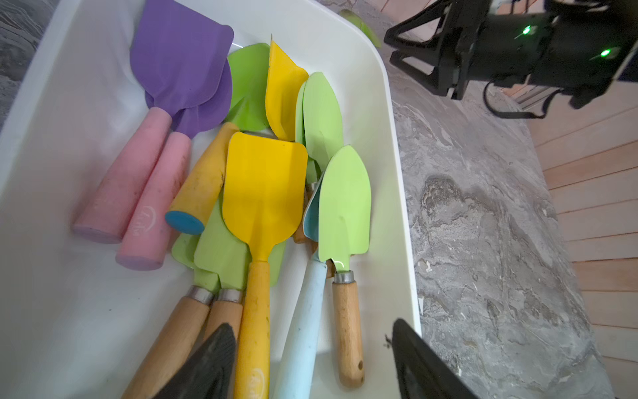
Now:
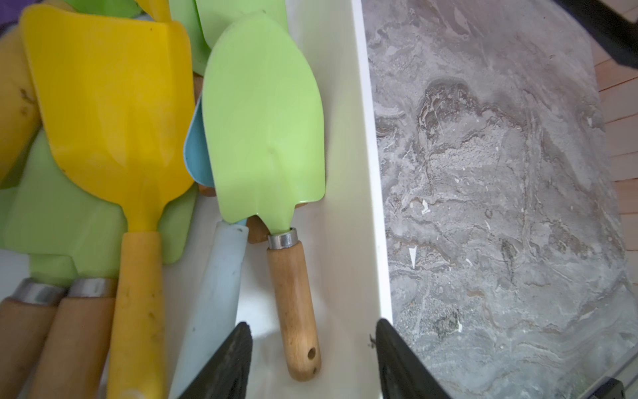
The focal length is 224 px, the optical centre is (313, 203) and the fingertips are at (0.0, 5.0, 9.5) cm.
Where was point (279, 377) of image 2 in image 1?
[329, 387]
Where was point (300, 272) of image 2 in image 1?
[355, 302]
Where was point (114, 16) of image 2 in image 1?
[257, 132]
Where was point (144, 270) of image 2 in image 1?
[264, 287]
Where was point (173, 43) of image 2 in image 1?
[294, 153]
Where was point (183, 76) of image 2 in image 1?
[298, 172]
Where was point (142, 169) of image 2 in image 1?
[262, 222]
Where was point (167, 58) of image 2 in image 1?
[288, 162]
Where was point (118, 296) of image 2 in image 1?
[247, 303]
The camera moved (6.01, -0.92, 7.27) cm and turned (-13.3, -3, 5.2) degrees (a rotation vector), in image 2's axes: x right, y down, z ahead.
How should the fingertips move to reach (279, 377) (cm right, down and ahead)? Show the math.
Match in image 1: (329, 387)
Lens distortion: small
Corrected for the turn = (329, 387) rotated by (13.3, 3, -5.2) degrees = (350, 311)
Parallax in x = 350 - 279 = 71 px
Pixels from centre = 350 - 313 = 37 px
Depth = (focal length × move right - pixels from centre × move ahead) / parallax = (224 × 6.01 - 37 × 7.27) / 71 = (1346.24 - 268.99) / 71 = 1077.25 / 71 = 15.2 cm
Right of the camera ≈ -2.3 cm
Down from the camera ≈ 11.1 cm
From the fingertips = (right, down, depth) - fingertips = (-2.3, 11.1, 15.2) - (0.0, 5.0, 9.5) = (-2.3, 6.1, 5.7) cm
Between the fingers? no
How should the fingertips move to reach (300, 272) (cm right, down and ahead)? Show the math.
Match in image 1: (355, 302)
Lens distortion: small
Corrected for the turn = (355, 302) rotated by (13.3, 3, -5.2) degrees = (370, 241)
Parallax in x = 370 - 300 = 70 px
Pixels from centre = 370 - 313 = 57 px
Depth = (focal length × move right - pixels from centre × move ahead) / parallax = (224 × 6.01 - 57 × 7.27) / 70 = (1346.24 - 414.39) / 70 = 931.85 / 70 = 13.3 cm
Right of the camera ≈ -0.8 cm
Down from the camera ≈ 3.8 cm
From the fingertips = (right, down, depth) - fingertips = (-0.8, 3.8, 13.3) - (0.0, 5.0, 9.5) = (-0.8, -1.2, 3.8) cm
Between the fingers? no
